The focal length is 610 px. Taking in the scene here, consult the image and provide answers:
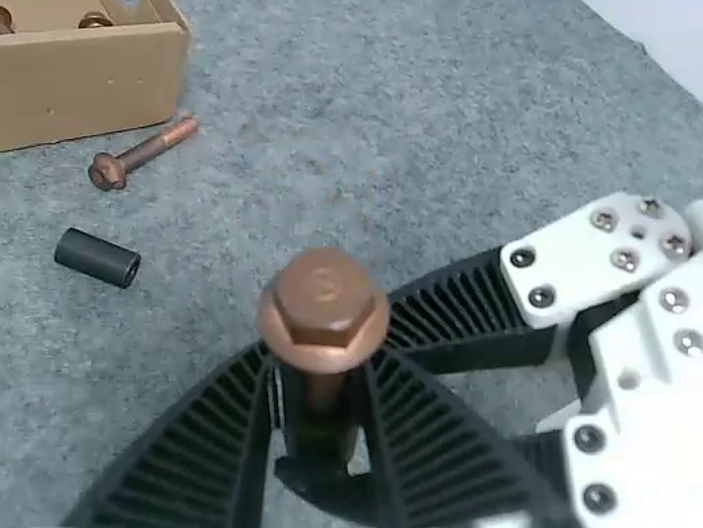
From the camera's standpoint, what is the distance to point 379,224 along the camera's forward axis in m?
0.32

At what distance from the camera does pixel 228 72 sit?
1.036ft

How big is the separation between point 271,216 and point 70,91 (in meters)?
0.10

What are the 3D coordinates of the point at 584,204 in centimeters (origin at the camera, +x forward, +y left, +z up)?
(40.8, -15.5, 4.0)

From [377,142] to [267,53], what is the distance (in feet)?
0.26

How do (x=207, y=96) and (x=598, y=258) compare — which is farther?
(x=207, y=96)

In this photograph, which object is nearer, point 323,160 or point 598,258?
point 598,258

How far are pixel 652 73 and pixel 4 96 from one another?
47.9cm

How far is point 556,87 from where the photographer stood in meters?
0.45

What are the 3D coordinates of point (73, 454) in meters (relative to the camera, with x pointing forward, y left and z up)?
(0.219, 0.098, -0.067)

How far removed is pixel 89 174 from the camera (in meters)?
0.26

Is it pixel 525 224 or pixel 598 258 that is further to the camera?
pixel 525 224

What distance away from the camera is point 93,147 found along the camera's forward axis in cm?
26.8

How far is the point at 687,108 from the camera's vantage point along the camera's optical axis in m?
0.51

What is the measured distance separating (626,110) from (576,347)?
1.340 ft

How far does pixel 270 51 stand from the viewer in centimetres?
33.5

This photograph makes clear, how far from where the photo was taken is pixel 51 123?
0.839ft

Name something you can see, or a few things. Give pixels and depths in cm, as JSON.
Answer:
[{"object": "bolt", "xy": [324, 305], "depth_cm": 9.5}]
